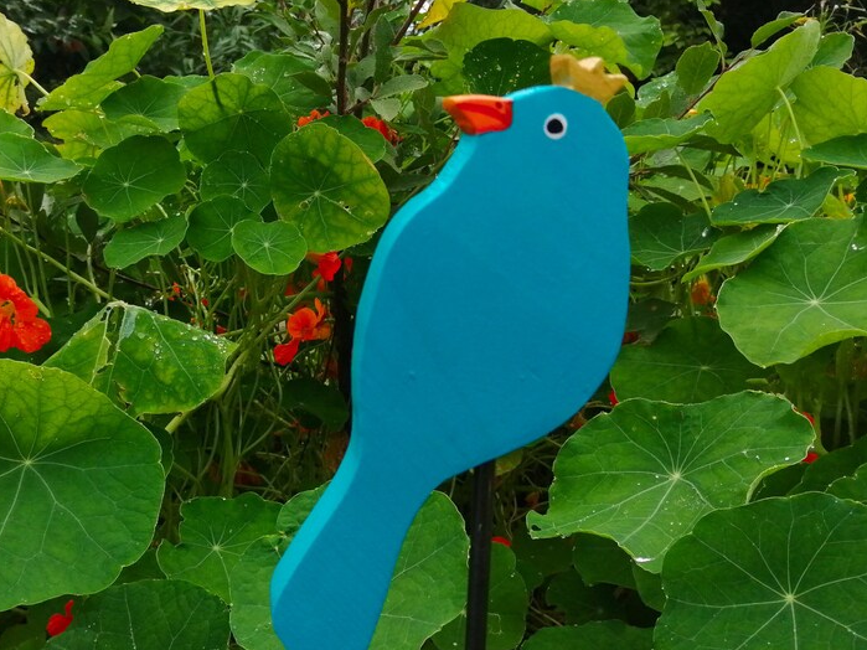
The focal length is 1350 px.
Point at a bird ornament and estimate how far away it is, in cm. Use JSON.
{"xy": [464, 338], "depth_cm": 49.1}
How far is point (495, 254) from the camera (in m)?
0.490
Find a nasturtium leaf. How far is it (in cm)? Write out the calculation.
Pixel: (666, 468)
Edge pixels: (527, 517), (805, 418)
Size in the image = √((805 - 527)² + (517 - 418)²) = 295 px
Real size ≈ 14.9 cm
Depth = focal length · real size / size in the image = 1350 · 14.9 / 295 = 68.2 cm
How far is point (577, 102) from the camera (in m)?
0.490
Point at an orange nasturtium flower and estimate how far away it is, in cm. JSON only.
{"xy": [6, 316], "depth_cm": 78.0}
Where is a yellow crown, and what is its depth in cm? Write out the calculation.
Pixel: (586, 76)
Edge pixels: (550, 63), (620, 88)
Size in the image = √((620 - 550)² + (88 - 63)²) = 74 px
Real size ≈ 2.7 cm
Depth = focal length · real size / size in the image = 1350 · 2.7 / 74 = 49.3 cm
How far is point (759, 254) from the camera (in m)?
0.750
